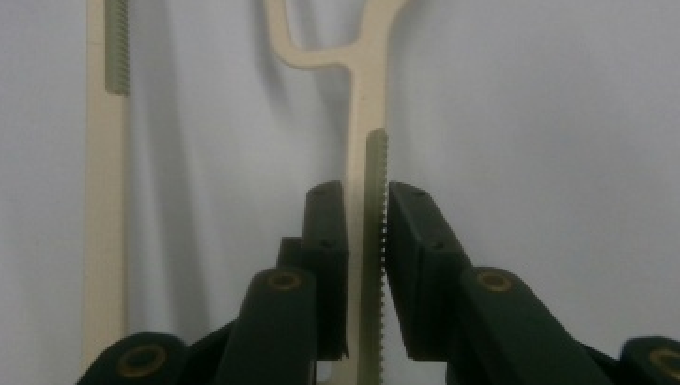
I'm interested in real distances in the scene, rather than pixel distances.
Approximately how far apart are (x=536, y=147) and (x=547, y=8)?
55 mm

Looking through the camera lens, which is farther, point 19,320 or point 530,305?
point 19,320

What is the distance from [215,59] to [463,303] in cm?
11.8

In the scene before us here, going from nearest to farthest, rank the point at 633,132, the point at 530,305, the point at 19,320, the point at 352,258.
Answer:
the point at 530,305 < the point at 352,258 < the point at 19,320 < the point at 633,132

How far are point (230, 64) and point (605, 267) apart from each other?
0.477 ft

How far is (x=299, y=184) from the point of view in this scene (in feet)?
0.448

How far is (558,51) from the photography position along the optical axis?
0.497 feet

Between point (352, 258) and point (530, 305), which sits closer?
point (530, 305)

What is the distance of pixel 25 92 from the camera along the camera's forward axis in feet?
0.446

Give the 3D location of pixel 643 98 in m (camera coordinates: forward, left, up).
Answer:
(0.150, -0.110, 0.034)

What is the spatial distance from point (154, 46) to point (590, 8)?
0.530 feet

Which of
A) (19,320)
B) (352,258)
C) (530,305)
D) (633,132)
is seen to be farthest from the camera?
(633,132)

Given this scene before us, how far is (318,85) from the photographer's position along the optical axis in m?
0.143

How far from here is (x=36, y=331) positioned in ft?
0.409

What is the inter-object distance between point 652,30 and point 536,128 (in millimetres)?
62

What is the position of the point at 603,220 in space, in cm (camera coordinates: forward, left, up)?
(14.2, -9.0, -1.0)

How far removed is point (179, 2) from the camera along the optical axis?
14.4 centimetres

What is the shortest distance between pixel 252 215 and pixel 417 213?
6.7 centimetres

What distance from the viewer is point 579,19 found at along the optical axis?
154mm

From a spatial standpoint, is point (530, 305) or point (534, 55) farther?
point (534, 55)

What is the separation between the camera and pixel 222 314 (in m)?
0.129

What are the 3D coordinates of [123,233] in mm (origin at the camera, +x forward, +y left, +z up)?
(94, 51, -10)

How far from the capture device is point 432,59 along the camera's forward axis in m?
0.147
